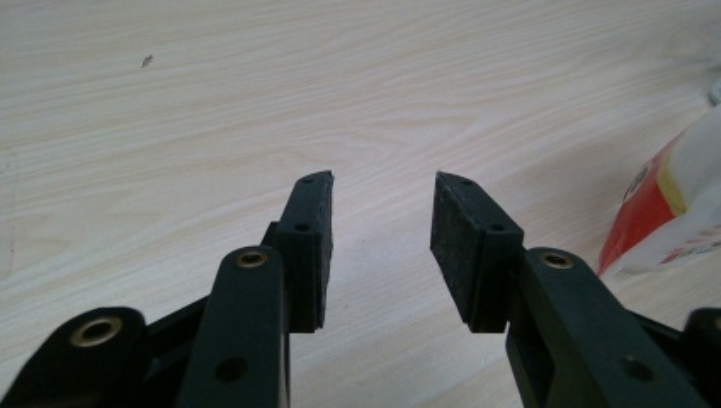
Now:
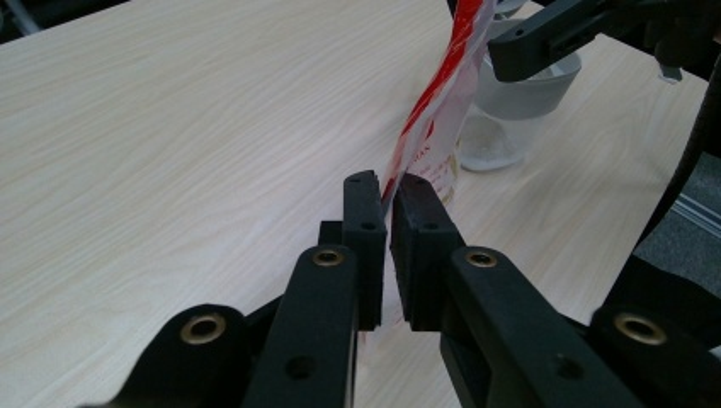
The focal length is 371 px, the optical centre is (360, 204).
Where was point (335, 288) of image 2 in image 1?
on the gripper
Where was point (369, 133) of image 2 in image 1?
[612, 77]
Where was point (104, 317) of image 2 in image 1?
[297, 160]
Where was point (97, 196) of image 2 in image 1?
[308, 58]
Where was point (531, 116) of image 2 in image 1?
out of view
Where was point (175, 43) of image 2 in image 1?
out of view
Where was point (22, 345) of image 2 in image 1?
[217, 159]
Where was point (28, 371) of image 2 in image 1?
[217, 183]
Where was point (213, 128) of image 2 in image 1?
[431, 32]
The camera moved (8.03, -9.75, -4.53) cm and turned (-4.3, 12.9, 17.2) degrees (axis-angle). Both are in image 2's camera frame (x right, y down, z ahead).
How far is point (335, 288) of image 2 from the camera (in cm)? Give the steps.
Match in image 1: it moves with the camera, so can't triangulate
Depth by eye ≈ 6.7 cm
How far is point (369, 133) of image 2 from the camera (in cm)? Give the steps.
Match in image 1: (612, 77)
Lens distortion: small
Corrected for the turn = (612, 77) rotated by (4.3, -12.9, -17.2) degrees = (465, 8)
Parallax in y = 8 - 133 = -125 px
Pixels from centre = 8 - 204 = -196 px
Depth = (focal length × move down - pixels from centre × move ahead) / parallax = (371 × (-9.75) - (-196) × (-4.53)) / (-125) = (-3617.25 - 887.88) / (-125) = -4505.13 / (-125) = 36.0 cm
